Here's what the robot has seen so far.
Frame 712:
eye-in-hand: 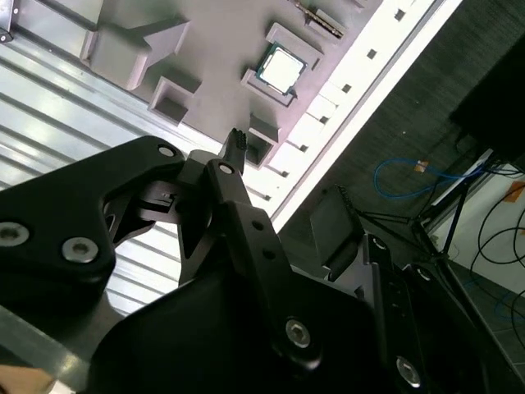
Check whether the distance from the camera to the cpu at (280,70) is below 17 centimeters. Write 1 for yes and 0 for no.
0

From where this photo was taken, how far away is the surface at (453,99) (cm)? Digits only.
116.3

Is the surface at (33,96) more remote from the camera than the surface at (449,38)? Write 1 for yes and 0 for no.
0

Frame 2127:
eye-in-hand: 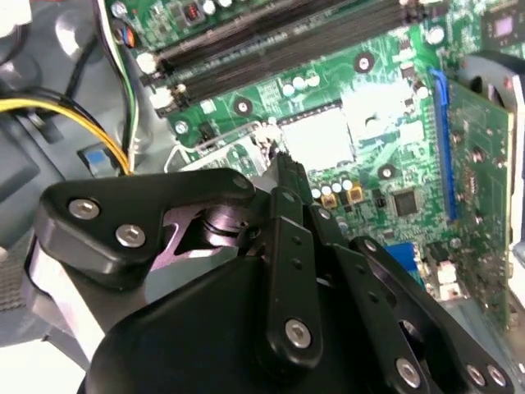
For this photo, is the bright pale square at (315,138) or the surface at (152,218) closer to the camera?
surface at (152,218)

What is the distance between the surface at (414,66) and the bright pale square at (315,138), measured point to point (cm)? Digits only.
6.8

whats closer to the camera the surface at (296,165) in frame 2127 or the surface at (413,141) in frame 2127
surface at (296,165) in frame 2127

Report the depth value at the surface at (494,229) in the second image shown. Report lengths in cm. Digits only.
16.6

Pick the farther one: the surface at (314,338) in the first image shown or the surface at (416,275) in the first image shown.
surface at (416,275) in the first image shown

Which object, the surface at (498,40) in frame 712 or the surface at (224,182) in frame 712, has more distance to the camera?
surface at (498,40) in frame 712

